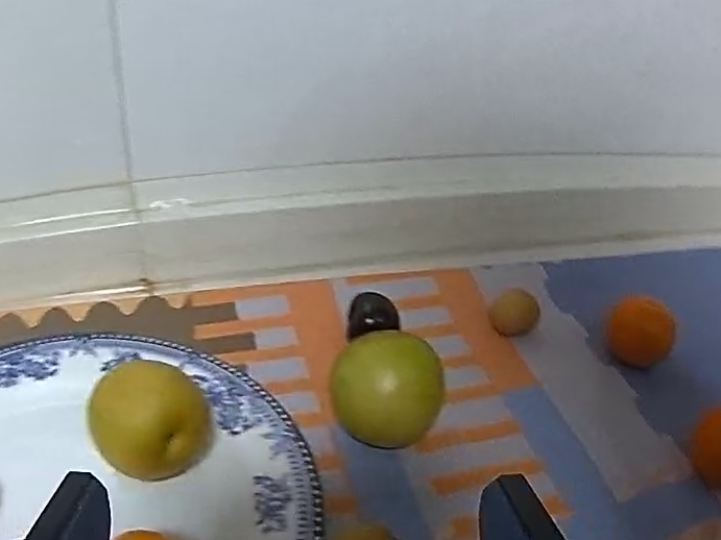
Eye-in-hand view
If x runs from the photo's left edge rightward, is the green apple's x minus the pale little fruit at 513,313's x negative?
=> yes
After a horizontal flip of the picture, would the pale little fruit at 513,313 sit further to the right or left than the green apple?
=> left
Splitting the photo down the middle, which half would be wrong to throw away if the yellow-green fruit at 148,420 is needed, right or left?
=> left
